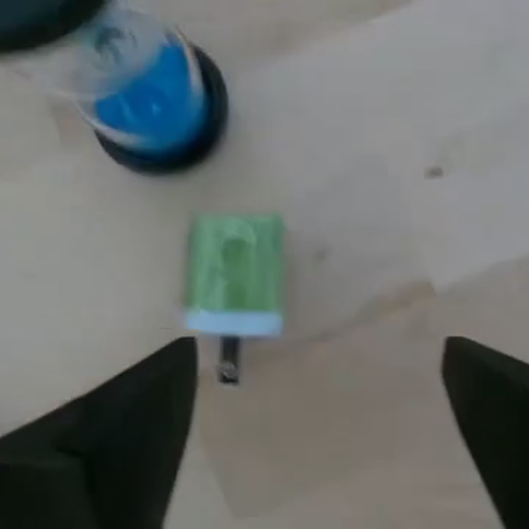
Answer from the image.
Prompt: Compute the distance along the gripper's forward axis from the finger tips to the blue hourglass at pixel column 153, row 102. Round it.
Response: Around 4 cm

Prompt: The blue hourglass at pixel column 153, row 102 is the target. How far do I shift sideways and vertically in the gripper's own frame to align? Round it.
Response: Left by 4 cm, up by 5 cm

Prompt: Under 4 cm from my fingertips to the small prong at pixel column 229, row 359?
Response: Nope

